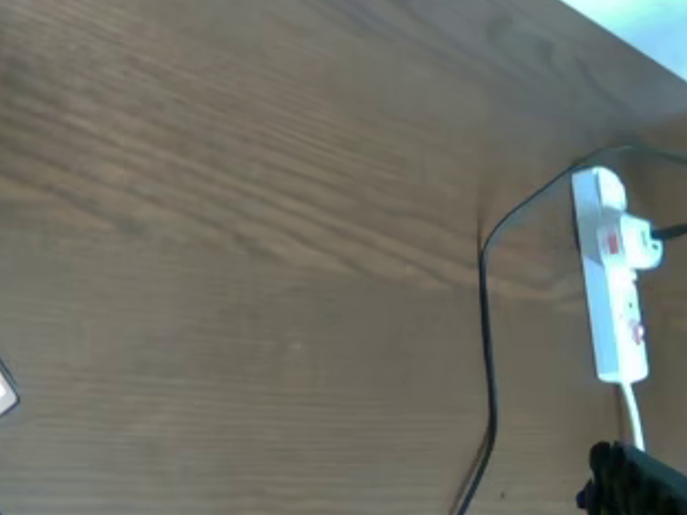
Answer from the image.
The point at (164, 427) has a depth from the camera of 0.38 meters.
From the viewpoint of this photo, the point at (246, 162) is 0.45 meters away.
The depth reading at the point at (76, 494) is 0.34 meters.
